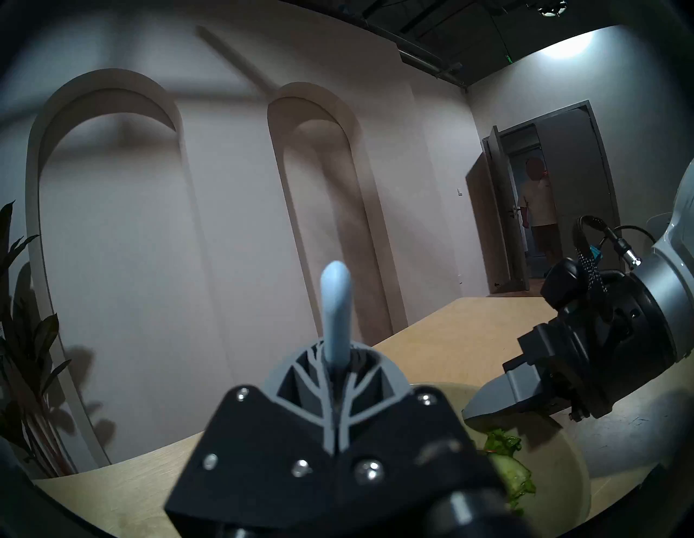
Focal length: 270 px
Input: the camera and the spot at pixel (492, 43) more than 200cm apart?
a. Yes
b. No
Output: a. Yes
